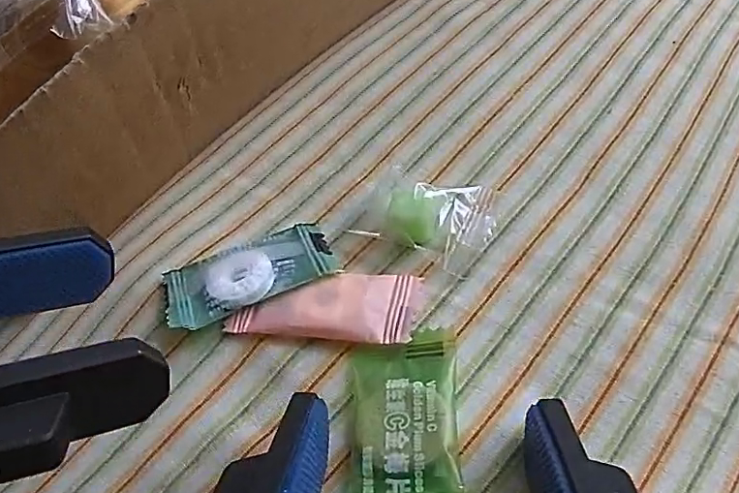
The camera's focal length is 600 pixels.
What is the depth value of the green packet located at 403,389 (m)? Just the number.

0.131

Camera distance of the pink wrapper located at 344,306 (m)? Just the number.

0.145

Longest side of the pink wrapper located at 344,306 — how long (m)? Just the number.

0.044

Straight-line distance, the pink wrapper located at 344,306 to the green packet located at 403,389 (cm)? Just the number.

2.7

